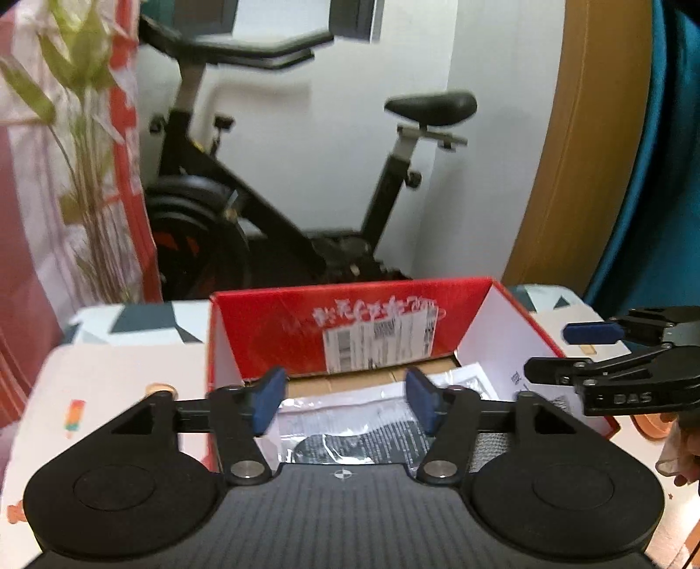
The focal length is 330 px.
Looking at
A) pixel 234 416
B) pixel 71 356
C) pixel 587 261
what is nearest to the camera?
pixel 234 416

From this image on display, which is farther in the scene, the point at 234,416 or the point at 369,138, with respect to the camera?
the point at 369,138

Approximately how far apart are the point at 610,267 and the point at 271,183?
3.663ft

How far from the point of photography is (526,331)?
0.999ft

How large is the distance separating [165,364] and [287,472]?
0.368 m

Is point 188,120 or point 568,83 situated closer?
point 568,83

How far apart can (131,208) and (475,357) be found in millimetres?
692

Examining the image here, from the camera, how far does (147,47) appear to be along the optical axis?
65.8 cm

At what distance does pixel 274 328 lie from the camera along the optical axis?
0.306 meters

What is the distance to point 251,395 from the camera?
0.312ft

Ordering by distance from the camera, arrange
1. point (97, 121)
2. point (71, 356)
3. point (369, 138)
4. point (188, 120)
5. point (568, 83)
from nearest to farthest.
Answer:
point (71, 356) → point (97, 121) → point (568, 83) → point (188, 120) → point (369, 138)

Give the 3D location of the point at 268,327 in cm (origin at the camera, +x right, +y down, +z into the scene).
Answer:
(-7.3, 3.1, 30.4)

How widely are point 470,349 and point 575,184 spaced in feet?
1.693

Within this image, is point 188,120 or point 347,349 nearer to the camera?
point 347,349

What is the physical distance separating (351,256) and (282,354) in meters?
0.436

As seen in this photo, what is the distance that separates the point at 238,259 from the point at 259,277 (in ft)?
0.350

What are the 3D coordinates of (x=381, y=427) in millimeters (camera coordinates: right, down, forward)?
(33, 121, 278)

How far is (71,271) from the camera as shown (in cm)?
37.6

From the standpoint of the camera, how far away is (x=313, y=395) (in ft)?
1.130

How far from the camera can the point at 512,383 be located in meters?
0.311

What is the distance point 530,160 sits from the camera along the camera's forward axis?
635 mm

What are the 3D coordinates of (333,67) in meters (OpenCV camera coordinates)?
(-0.036, -0.730, 0.865)

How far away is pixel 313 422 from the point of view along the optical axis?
0.917 ft
